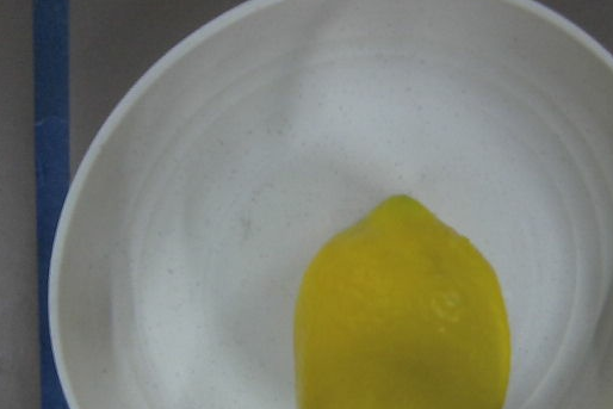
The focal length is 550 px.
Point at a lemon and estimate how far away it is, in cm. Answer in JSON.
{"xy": [402, 332], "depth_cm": 13.4}
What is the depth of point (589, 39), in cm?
15.2
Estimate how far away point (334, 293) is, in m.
0.142
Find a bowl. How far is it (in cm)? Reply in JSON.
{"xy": [344, 91], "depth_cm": 17.0}
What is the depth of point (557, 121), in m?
0.175
